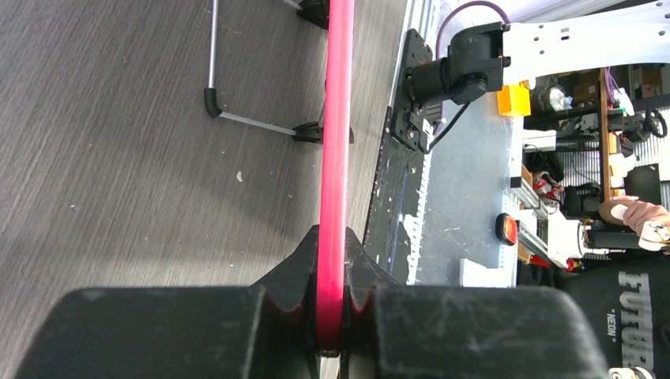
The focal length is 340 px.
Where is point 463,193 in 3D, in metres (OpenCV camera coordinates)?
(0.251, 0.004, 0.664)

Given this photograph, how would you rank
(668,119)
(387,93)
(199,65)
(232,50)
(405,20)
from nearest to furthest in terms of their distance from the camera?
(199,65), (232,50), (387,93), (405,20), (668,119)

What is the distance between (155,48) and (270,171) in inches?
5.74

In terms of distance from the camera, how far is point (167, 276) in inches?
10.70

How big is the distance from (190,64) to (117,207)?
0.444 feet

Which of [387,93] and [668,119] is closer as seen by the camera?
[387,93]

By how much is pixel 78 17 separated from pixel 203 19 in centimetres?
9.8

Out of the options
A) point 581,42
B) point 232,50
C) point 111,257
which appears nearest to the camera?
point 111,257

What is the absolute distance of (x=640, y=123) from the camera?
274.0cm

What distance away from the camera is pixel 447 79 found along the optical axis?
0.482 metres

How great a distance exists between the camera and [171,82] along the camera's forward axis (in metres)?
0.284

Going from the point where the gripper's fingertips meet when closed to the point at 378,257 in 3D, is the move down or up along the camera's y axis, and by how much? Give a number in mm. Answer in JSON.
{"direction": "down", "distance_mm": 72}

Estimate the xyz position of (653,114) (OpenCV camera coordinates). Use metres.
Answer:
(2.971, -0.716, 3.145)

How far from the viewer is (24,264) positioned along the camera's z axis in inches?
8.34

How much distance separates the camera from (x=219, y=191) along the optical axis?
308mm

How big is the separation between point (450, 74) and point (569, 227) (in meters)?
0.791

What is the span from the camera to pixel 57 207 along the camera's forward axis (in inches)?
8.85

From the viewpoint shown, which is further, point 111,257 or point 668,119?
point 668,119

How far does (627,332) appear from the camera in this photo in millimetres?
932

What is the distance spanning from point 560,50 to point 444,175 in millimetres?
264

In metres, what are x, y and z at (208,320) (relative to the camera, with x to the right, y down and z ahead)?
(-0.012, 0.012, 0.032)

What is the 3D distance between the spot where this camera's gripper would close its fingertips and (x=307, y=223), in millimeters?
232

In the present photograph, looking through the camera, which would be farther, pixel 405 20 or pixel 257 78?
pixel 405 20

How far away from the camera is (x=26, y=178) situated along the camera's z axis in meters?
0.215

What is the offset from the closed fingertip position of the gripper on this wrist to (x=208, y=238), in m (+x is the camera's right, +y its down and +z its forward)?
(-0.107, 0.023, 0.148)

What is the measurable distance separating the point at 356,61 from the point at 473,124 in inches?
14.78

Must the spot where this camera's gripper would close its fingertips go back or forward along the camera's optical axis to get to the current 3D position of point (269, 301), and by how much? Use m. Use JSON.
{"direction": "back", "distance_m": 0.113}
